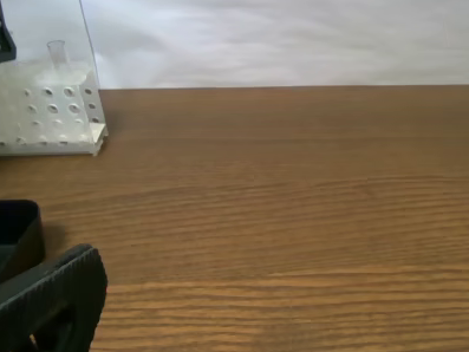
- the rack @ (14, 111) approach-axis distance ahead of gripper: 27.1 cm
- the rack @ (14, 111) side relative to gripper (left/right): Left
